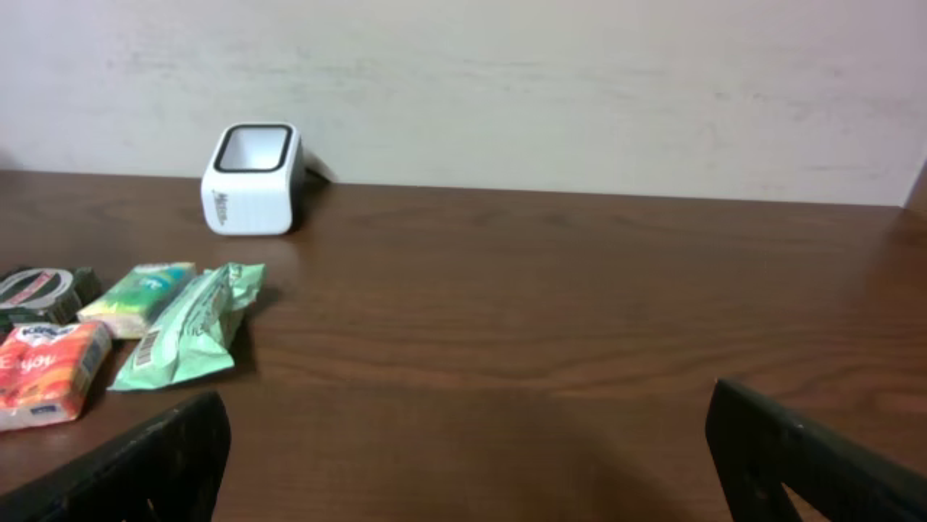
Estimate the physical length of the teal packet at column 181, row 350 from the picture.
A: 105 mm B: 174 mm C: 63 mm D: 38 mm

A

